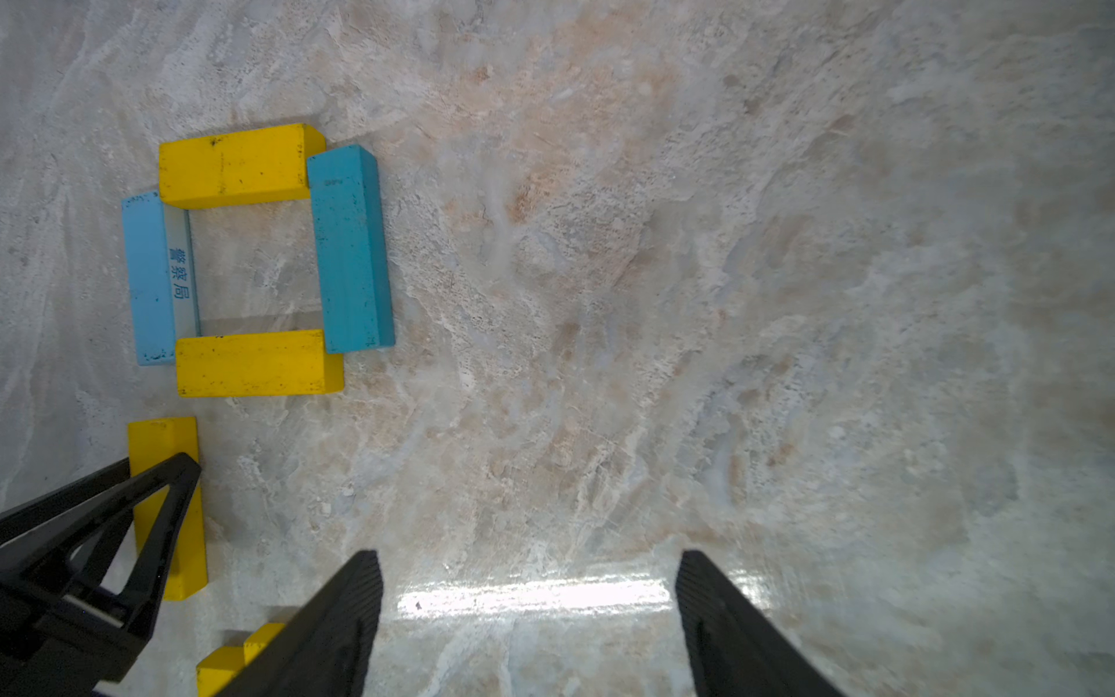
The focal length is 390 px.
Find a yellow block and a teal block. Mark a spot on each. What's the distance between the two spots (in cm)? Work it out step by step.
Yellow block: at (241, 168), depth ≈ 19.7 cm
Teal block: at (342, 170), depth ≈ 18.5 cm
Difference in the image plane ≈ 5.7 cm
Depth difference = 19.7 − 18.5 = 1.2 cm
Straight-line distance = √(difference in the image plane² + depth difference²) = √(5.7² + 1.2²) = 5.8 cm
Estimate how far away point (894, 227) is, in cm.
15.2
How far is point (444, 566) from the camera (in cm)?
19.2
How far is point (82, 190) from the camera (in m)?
0.24
